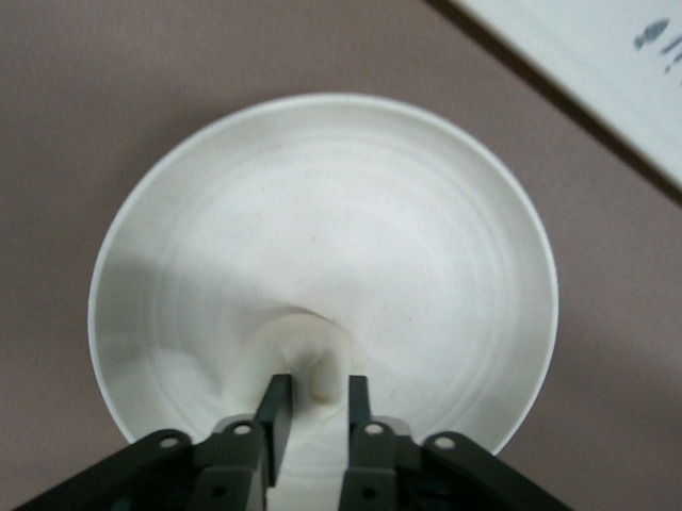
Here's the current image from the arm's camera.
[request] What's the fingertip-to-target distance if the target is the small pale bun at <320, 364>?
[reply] 21 mm.
